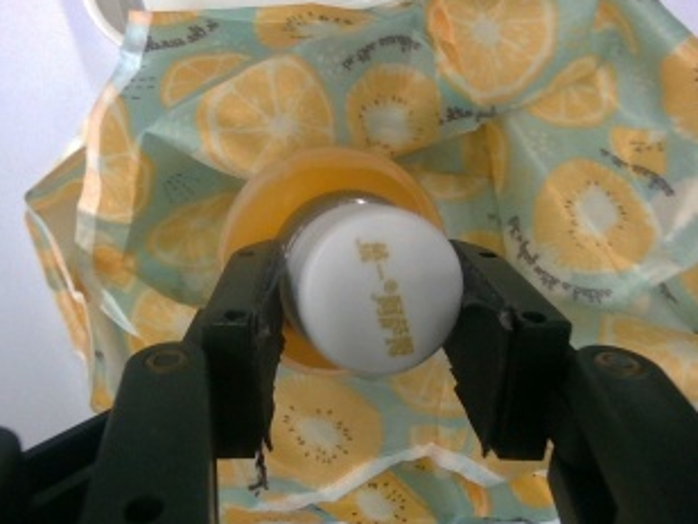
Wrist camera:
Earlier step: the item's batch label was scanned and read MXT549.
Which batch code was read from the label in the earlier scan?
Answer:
The batch code read from the label was MXT549.
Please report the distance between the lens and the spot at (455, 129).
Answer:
0.199 m
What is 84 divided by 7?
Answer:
12
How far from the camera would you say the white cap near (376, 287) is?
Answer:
0.085 m
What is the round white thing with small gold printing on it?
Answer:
A bottle cap.
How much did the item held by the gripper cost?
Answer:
The photo can't tell that.
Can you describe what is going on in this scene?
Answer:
Two black gripper fingers are closed around a bottle with a white cap, seen from above. Beneath it lies a crumpled, pale green sheet or bag printed with yellow-orange fruit slices. The surface around it is pale.
